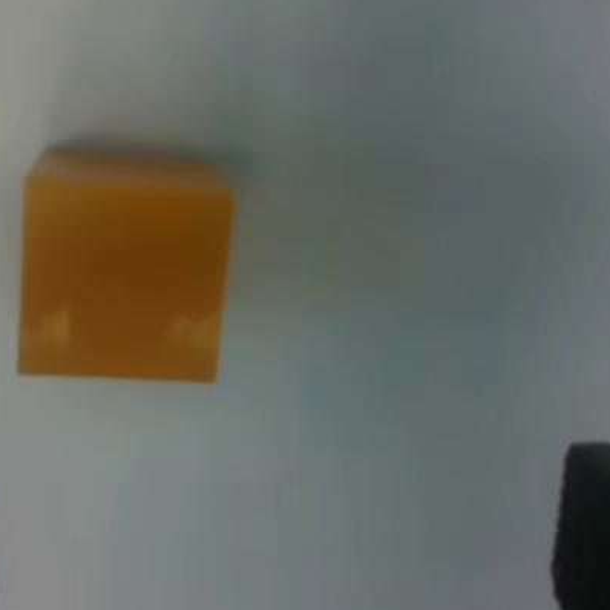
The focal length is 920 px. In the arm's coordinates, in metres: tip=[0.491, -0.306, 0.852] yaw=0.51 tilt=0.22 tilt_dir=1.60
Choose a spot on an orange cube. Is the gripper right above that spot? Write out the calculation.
Orange cube: at (124, 267)
Spot straight below the gripper: (215, 362)
Gap right in the image ≈ -0.017 m
Gap up in the image ≈ 0.020 m
Image right, in the arm's axes = (cos(yaw), sin(yaw)) = (cos(0.51), sin(0.51)) = (0.873, 0.488)
Image up, in the arm's axes = (-sin(yaw), cos(yaw)) = (-0.488, 0.873)
Move = gap right * image right + gap up * image up = -0.017 * (0.873, 0.488) + 0.020 * (-0.488, 0.873) = (-0.025, 0.009) m
New position = tip + move = (0.491, -0.306) + (-0.025, 0.009) = (0.466, -0.297) m
Length of the move = sqrt((-0.025)^2 + 0.009^2) = 0.027 m
Lined up (within 0.02 m)? 0.027 >= 0.02, so no
